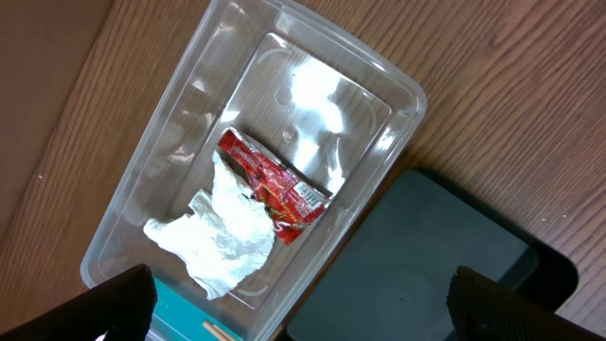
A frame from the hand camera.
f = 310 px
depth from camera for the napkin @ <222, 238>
around 12.9 inches
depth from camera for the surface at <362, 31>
around 12.1 inches
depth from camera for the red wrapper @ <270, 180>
around 12.2 inches
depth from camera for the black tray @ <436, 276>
around 12.8 inches
